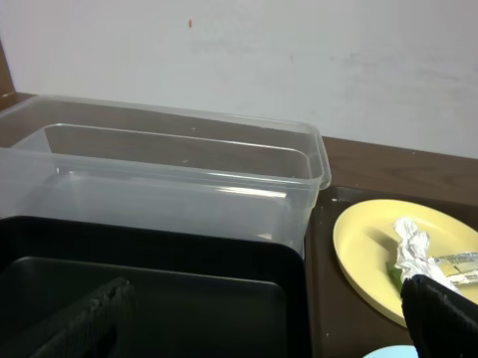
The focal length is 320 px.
The arm's lateral step to align the jaws with the brown serving tray at x=355, y=331 is seven centimetres right.
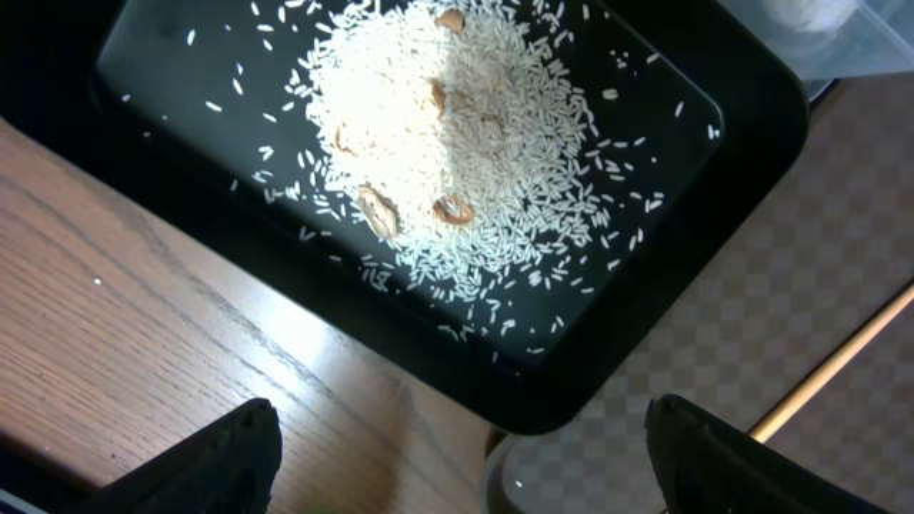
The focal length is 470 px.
The arm's lateral step to align the jaws with the black tray at x=716, y=72 is eleven centimetres right.
